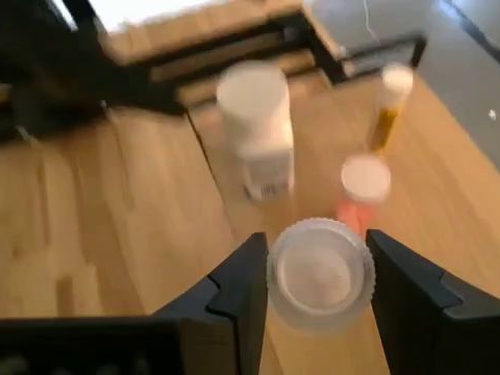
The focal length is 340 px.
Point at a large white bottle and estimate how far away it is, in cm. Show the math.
Location: (252, 89)
Edges: (227, 136), (290, 121)
Span in the image = sqrt((290 - 227)^2 + (136 - 121)^2) = 65 px
Real span: about 3.6 cm
Depth = focal length * real span / span in the image = 340 * 3.6 / 65 = 18.8 cm
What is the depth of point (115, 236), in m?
0.386
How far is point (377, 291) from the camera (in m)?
0.089
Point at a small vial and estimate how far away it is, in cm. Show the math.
Location: (366, 172)
Edges: (340, 180), (380, 202)
Span in the image = sqrt((380 - 340)^2 + (202 - 180)^2) = 46 px
Real span: about 2.3 cm
Depth = focal length * real span / span in the image = 340 * 2.3 / 46 = 17.0 cm
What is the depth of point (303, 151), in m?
0.256
